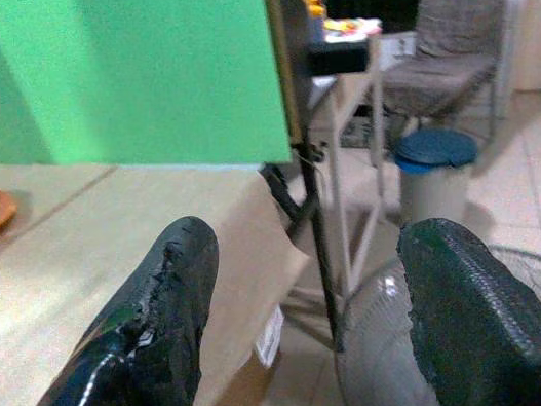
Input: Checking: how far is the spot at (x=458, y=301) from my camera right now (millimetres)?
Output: Roughly 72 mm from the viewpoint.
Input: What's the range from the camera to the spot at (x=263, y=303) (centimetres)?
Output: Around 46.2 cm.
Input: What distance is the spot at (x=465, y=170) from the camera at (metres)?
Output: About 1.142 m.
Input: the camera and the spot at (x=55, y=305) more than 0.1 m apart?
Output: yep
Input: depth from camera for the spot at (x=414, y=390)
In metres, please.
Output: About 0.600 m.
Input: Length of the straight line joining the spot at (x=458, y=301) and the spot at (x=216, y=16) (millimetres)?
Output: Around 408 mm.
